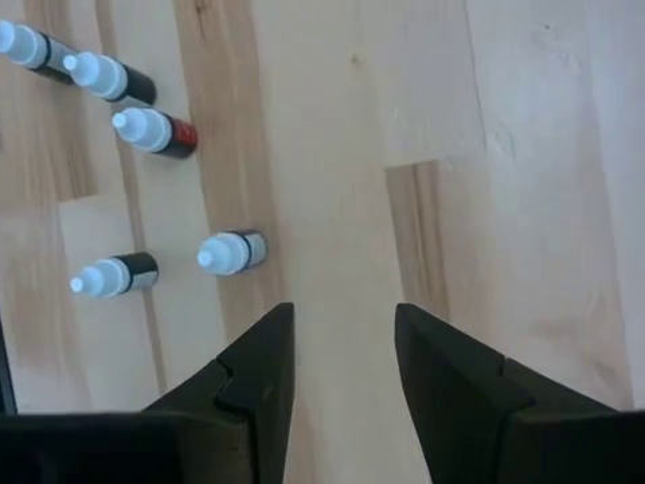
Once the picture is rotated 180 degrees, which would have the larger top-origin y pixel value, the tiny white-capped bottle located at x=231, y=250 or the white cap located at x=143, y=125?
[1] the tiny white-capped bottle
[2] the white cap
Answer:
[2] the white cap
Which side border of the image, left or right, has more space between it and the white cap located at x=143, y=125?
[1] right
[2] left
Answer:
[1] right
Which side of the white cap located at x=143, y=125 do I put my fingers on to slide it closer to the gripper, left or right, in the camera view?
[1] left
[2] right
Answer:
[1] left
